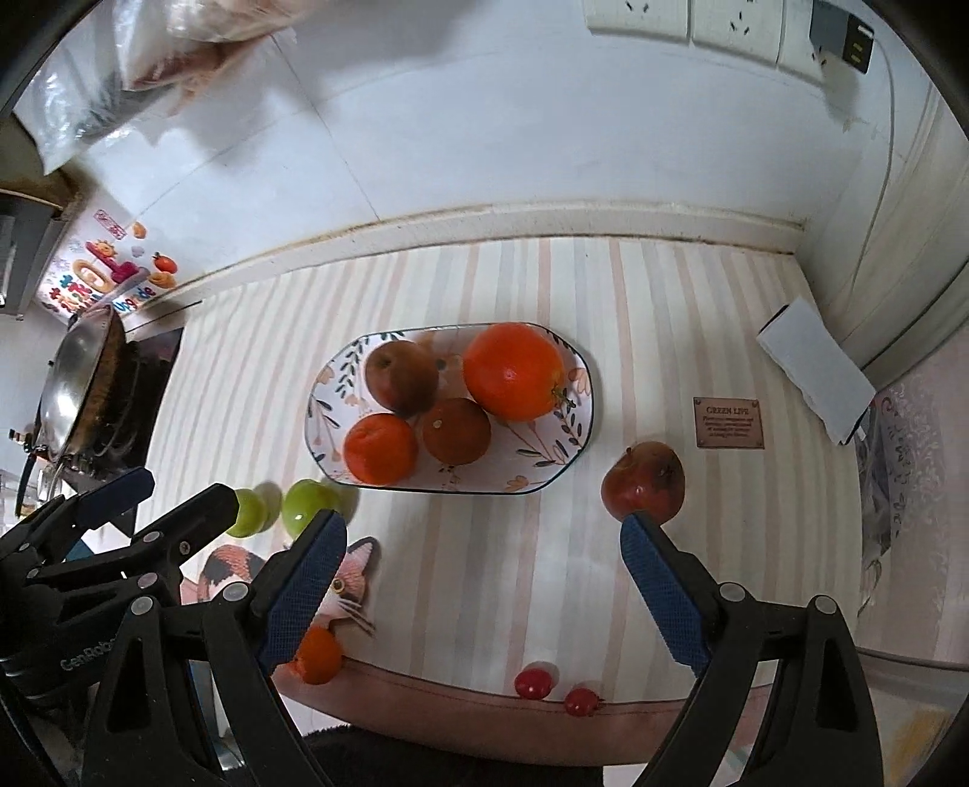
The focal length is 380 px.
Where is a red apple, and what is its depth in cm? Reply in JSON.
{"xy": [401, 376], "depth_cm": 30.8}
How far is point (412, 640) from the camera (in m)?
0.285
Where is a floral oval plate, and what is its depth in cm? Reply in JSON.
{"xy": [576, 418], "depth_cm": 30.9}
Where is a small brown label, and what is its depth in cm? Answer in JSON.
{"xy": [728, 422], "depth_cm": 29.5}
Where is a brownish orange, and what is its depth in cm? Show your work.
Position in the image: (456, 431)
Opposite edges: (432, 408), (481, 457)
Apparent size = sqrt((481 - 432)**2 + (457 - 408)**2) = 69 px
True size ~ 5.5 cm
Distance from the camera = focal length * true size / apparent size = 380 * 5.5 / 69 = 30.3 cm
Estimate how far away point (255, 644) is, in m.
0.058
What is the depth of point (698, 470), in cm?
28.8
